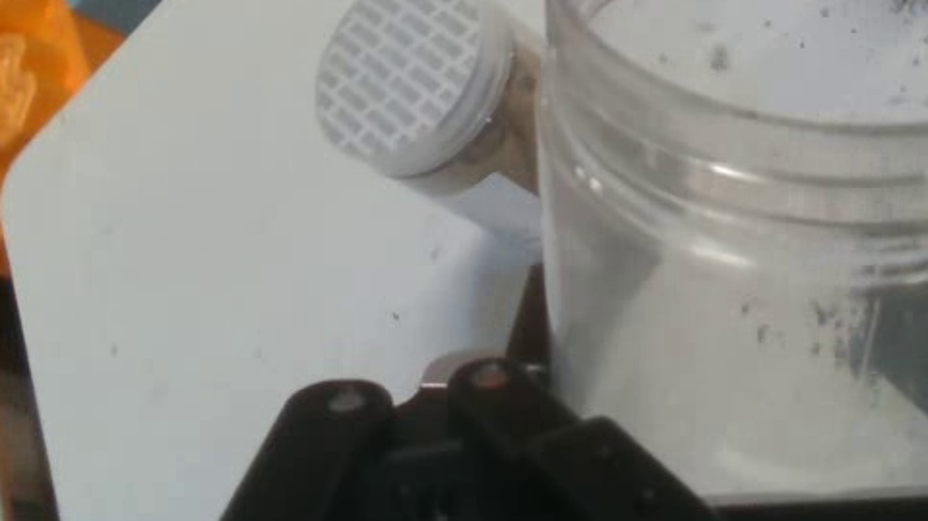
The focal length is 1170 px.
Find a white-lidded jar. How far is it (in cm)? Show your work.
Pixel: (429, 72)
Edges: (408, 187), (503, 11)
Apparent span = sqrt((503 - 408)**2 + (187 - 11)**2) = 200 px
Real span ~ 6.0 cm
Depth = focal length * real span / apparent span = 1170 * 6.0 / 200 = 35.1 cm
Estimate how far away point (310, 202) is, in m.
0.517
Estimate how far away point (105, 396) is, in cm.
54.0
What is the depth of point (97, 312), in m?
0.570
